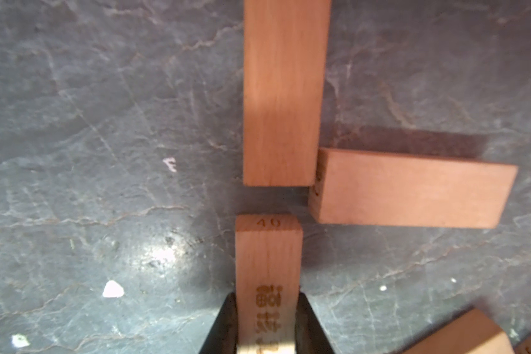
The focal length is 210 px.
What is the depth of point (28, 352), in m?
0.097
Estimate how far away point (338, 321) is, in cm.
11.1
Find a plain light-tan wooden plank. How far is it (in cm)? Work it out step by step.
Location: (283, 98)
Endpoints: (243, 92), (323, 93)
Apparent size = sqrt((323 - 243)^2 + (93 - 92)^2) = 80 px
Physical size ≈ 2.5 cm
Distance = focal length * physical size / apparent size = 210 * 2.5 / 80 = 6.6 cm
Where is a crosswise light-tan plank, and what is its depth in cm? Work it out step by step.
Location: (413, 189)
Endpoints: (409, 226), (415, 156)
Apparent size = sqrt((415 - 409)^2 + (226 - 156)^2) = 70 px
Physical size ≈ 2.6 cm
Distance = focal length * physical size / apparent size = 210 * 2.6 / 70 = 7.8 cm
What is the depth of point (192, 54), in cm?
7.3
